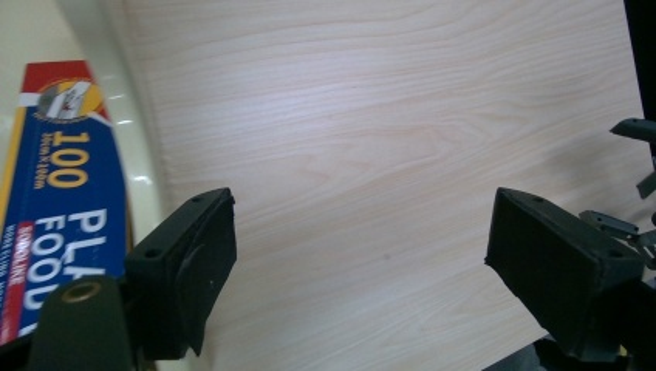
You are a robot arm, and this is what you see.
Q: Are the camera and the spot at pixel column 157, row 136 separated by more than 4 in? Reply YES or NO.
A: YES
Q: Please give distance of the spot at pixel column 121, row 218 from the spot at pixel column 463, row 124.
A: About 12.2 in.
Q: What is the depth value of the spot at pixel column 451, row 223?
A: It's about 13.3 in away.
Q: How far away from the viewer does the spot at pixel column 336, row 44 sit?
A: 11.8 in, roughly.
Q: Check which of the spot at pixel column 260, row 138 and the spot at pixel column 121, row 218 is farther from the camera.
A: The spot at pixel column 260, row 138 lies farther out.
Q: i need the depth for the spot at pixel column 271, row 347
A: Depth: 11.1 in.
